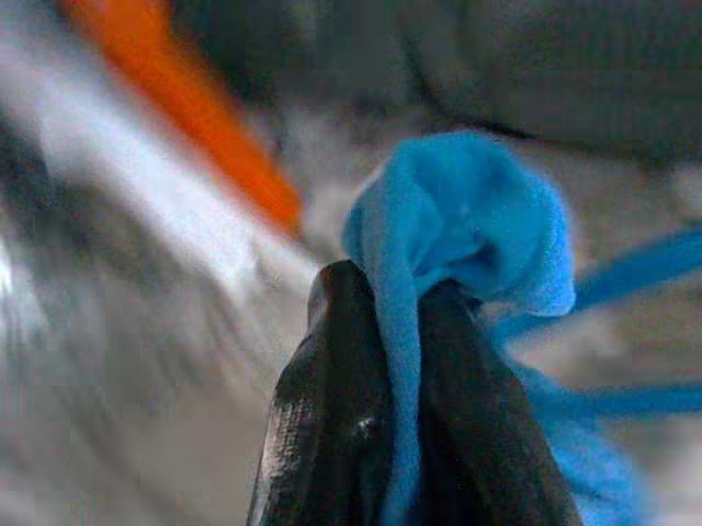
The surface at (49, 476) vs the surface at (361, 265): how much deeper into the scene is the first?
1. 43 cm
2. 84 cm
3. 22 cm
2. 84 cm
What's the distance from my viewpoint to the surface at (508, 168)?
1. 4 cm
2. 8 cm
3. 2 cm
2. 8 cm
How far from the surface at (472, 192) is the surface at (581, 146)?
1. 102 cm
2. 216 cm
1. 102 cm
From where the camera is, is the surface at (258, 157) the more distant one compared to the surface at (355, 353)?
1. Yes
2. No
1. Yes
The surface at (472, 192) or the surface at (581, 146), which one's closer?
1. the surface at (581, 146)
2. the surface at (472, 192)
2. the surface at (472, 192)
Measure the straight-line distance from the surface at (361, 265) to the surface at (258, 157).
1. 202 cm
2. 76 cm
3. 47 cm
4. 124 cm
2. 76 cm
